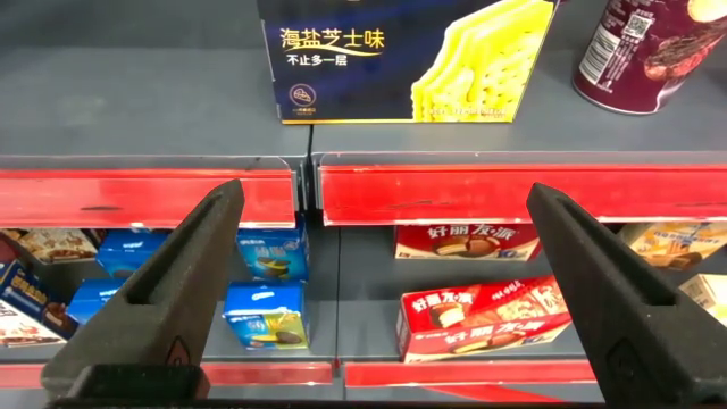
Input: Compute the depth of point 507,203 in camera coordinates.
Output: about 10.2 inches
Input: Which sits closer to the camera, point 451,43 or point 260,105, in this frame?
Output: point 451,43
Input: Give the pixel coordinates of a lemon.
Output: not found
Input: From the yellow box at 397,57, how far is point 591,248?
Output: about 6.5 inches
